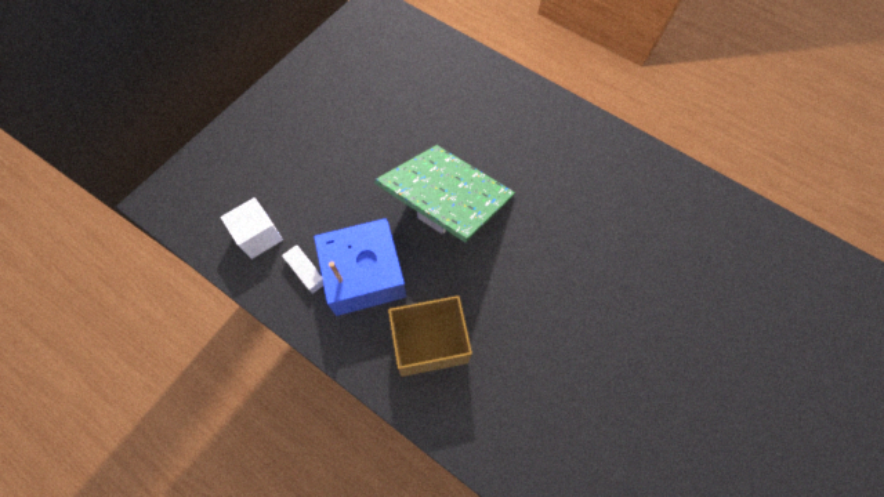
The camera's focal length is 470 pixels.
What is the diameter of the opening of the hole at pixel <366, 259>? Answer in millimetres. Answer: 30
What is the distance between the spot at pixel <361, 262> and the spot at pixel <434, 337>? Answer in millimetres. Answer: 159
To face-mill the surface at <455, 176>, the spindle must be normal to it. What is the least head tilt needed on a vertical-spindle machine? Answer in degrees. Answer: 31
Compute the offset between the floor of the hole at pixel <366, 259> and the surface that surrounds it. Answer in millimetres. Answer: 9
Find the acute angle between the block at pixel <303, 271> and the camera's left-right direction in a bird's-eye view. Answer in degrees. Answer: 49
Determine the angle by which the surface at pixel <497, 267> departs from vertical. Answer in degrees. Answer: 90
